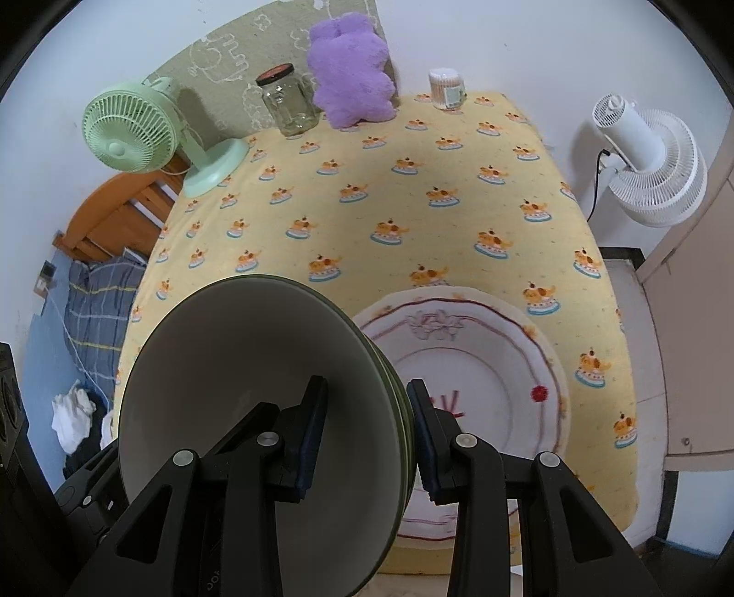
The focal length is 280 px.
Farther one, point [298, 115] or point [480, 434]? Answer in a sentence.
From the camera's viewpoint, the farther of point [298, 115] and point [480, 434] is point [298, 115].
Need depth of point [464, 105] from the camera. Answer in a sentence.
Point [464, 105] lies at roughly 38.3 cm from the camera.
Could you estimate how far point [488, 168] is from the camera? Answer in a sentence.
From where the picture was taken, point [488, 168] is about 31.4 cm away.
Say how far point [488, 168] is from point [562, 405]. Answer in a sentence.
Taking depth into account, point [488, 168] and point [562, 405] are 30.2 cm apart.
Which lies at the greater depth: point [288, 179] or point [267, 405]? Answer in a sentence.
Depth comparison of point [288, 179] and point [267, 405]: the farther is point [288, 179].
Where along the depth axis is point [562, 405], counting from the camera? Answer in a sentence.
Point [562, 405] lies at roughly 16.2 cm from the camera.
